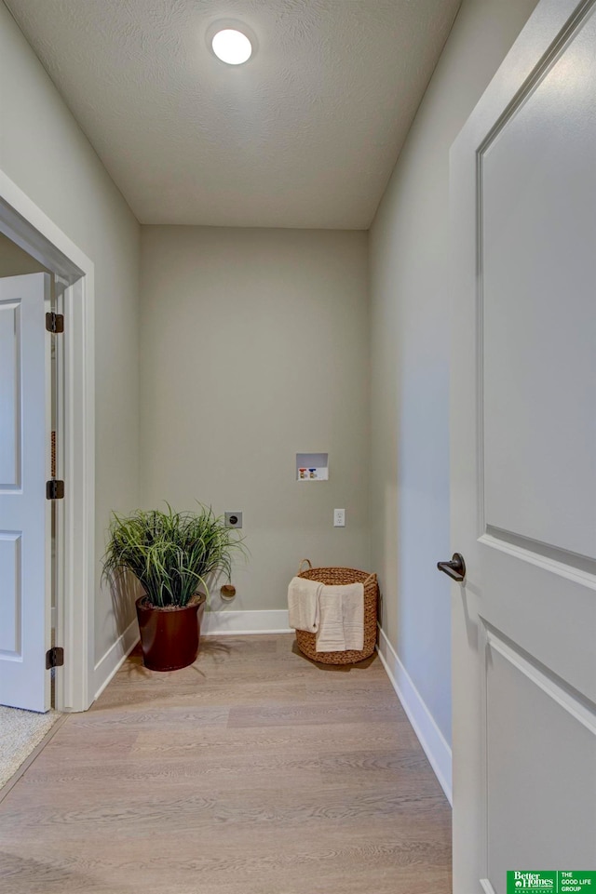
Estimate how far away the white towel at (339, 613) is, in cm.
221.1
